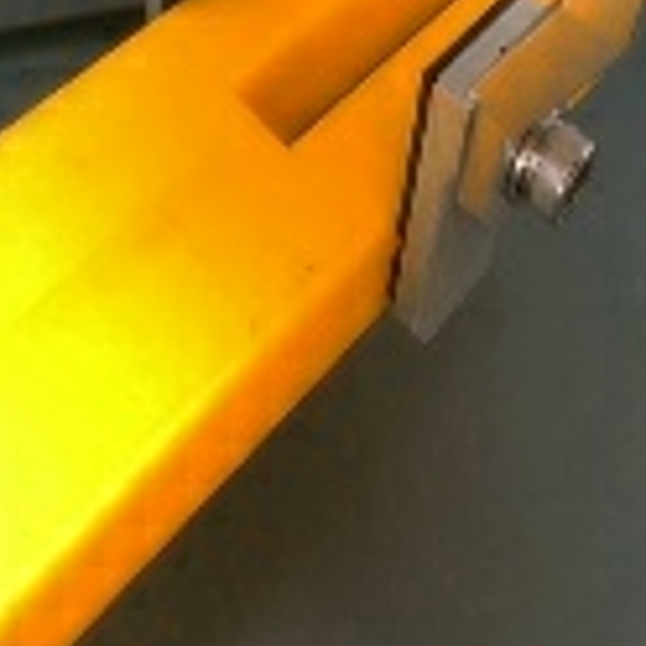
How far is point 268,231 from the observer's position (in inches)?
4.93

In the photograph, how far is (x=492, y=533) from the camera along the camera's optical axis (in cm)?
19.4

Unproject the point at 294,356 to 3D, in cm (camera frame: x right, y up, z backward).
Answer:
(-0.4, -0.4, -12.3)

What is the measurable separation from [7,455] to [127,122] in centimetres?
4.8

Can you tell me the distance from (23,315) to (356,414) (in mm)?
106

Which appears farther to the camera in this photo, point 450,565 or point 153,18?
point 450,565

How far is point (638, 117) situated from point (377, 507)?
0.437 ft

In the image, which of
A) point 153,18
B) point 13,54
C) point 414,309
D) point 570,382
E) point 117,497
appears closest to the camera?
point 117,497

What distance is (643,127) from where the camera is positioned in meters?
0.257

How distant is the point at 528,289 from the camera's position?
0.742 ft

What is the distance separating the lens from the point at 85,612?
0.107 metres

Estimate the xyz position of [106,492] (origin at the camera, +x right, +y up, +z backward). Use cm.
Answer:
(-2.8, -1.6, -10.3)

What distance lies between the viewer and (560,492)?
0.201 metres

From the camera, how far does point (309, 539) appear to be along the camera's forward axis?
0.189 meters

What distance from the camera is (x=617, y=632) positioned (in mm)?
187

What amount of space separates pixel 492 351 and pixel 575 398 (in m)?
0.022

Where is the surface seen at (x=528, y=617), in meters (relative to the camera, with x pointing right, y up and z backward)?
(0.046, -0.049, -0.186)

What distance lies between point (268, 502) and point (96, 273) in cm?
8.5

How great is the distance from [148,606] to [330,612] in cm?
4.0

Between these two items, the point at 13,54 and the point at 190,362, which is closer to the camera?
the point at 190,362

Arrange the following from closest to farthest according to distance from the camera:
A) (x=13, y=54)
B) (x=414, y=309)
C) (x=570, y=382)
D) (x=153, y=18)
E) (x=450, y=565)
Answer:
(x=414, y=309)
(x=153, y=18)
(x=450, y=565)
(x=570, y=382)
(x=13, y=54)

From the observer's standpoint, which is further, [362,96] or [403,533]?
[403,533]

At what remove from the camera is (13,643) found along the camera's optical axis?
0.097 meters
